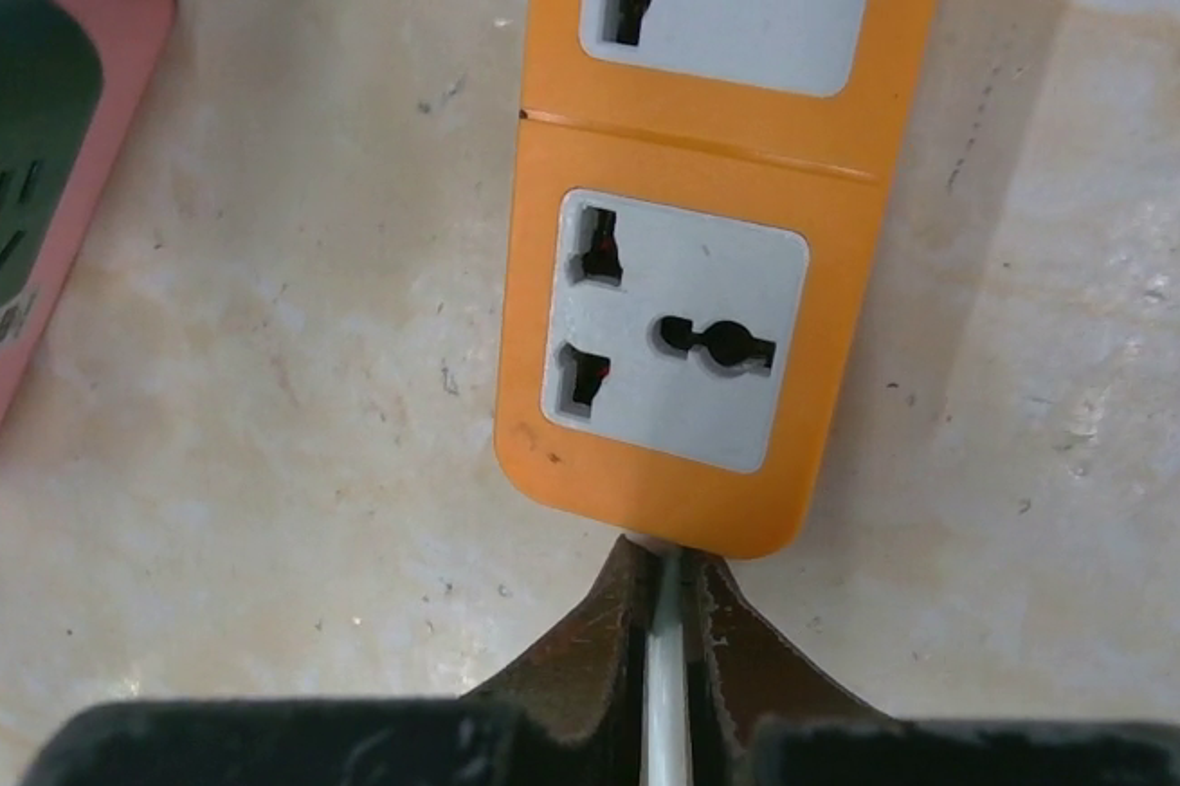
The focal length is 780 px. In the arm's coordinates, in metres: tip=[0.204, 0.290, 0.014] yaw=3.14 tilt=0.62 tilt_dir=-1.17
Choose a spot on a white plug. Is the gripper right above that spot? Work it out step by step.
White plug: pixel (680, 280)
Spot straight below the gripper: (677, 539)
Gap right in the image ≈ 0.009 m
Gap up in the image ≈ 0.053 m
Image right, in the arm's axes = (cos(yaw), sin(yaw)) = (cos(3.14), sin(3.14)) = (-1.000, 0.002)
Image up, in the arm's axes = (-sin(yaw), cos(yaw)) = (-0.002, -1.000)
Move = gap right × image right + gap up × image up = 0.009 × (-1.000, 0.002) + 0.053 × (-0.002, -1.000) = (-0.009, -0.053) m
New position = tip + move = (0.204, 0.290) + (-0.009, -0.053) = (0.195, 0.237) m
Length of the move = √((-0.009)² + (-0.053)²) = 0.054 m
Lined up (within 0.02 m)? 0.054 ≥ 0.02, so no
